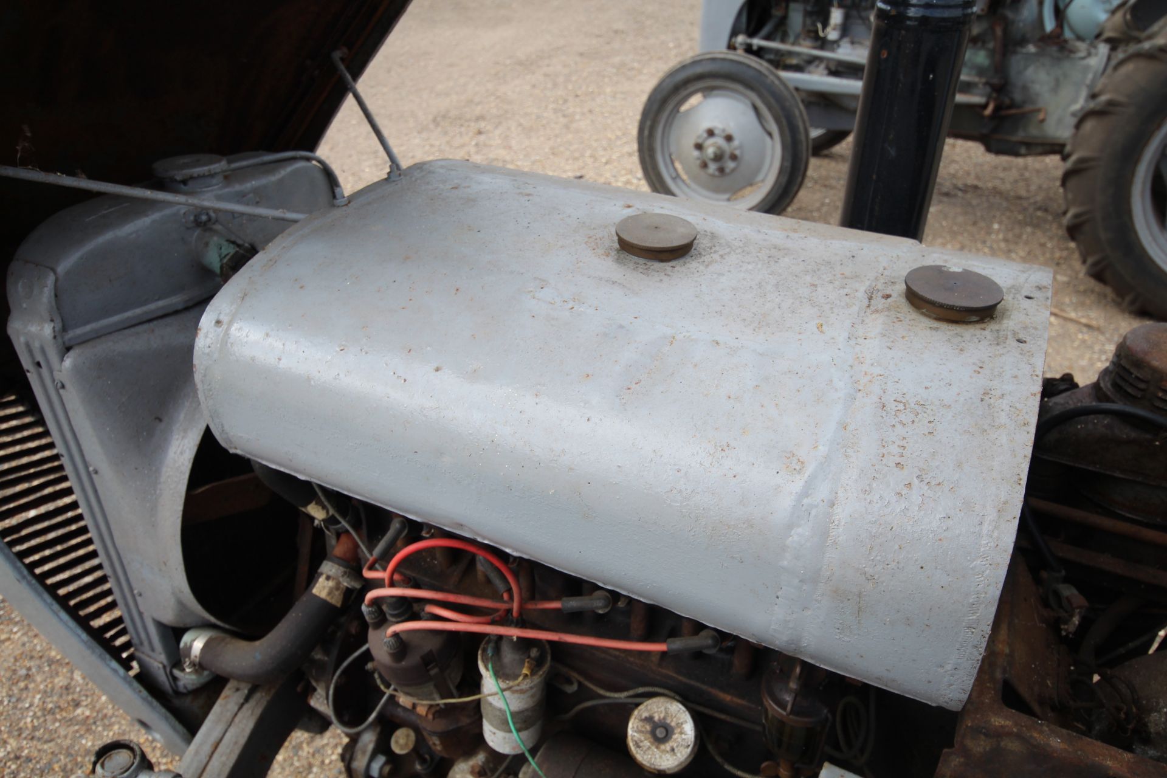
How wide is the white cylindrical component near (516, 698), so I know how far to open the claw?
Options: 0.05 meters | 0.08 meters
0.05 meters
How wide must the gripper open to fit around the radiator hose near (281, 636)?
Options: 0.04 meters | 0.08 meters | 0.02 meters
0.04 meters
